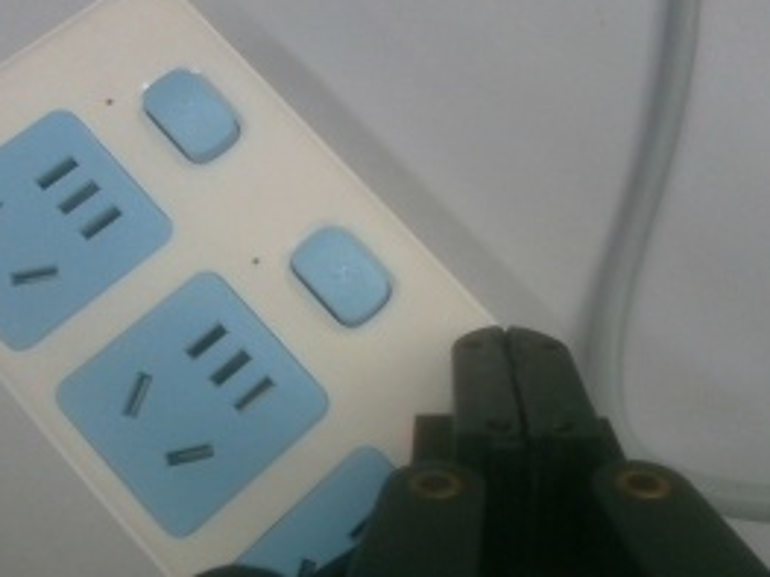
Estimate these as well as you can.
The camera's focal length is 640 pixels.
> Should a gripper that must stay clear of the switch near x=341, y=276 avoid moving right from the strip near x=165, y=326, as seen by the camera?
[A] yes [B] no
[A]
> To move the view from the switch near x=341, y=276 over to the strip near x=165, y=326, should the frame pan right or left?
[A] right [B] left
[B]
